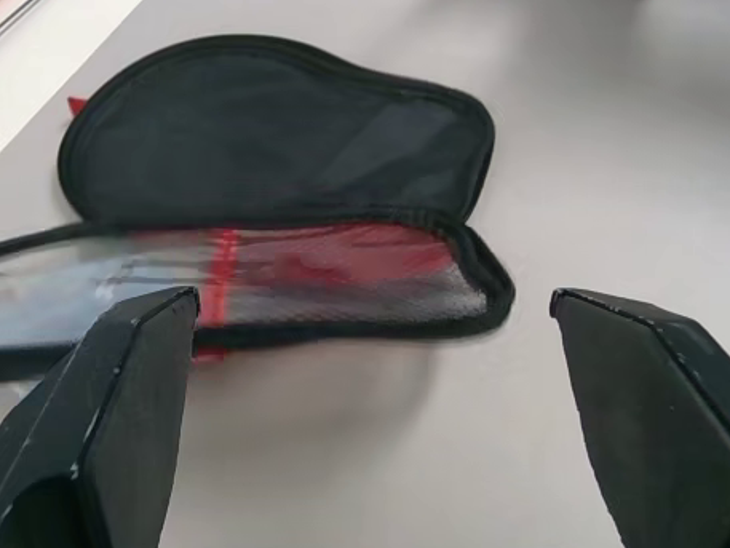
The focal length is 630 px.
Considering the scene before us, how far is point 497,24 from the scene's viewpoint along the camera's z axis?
0.40 m

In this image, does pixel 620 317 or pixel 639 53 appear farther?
pixel 639 53

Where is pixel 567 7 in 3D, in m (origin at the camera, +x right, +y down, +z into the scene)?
(0.128, -0.170, 0.402)

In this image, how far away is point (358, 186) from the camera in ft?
1.09

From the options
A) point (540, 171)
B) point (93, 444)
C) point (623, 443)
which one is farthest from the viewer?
point (540, 171)

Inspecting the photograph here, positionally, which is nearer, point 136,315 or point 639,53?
point 136,315

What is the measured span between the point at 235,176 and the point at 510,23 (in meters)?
0.20

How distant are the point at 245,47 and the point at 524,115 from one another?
193mm

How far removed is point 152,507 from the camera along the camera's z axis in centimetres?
7.6

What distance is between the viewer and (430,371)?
26.8cm

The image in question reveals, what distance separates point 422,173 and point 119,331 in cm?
26.6

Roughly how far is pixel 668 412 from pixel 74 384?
6.6 cm

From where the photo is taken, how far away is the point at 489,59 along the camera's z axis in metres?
0.39

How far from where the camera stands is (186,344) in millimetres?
97

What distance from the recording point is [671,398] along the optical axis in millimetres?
74

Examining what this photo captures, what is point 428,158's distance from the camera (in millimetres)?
332

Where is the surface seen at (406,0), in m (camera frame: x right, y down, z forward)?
(0.029, -0.191, 0.438)

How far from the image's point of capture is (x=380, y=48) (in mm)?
412

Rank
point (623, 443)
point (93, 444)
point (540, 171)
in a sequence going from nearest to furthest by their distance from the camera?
point (93, 444)
point (623, 443)
point (540, 171)

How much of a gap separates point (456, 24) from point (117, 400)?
398 millimetres

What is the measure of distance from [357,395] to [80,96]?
12.54 inches

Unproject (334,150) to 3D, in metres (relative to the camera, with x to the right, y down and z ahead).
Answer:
(-0.017, -0.069, 0.352)
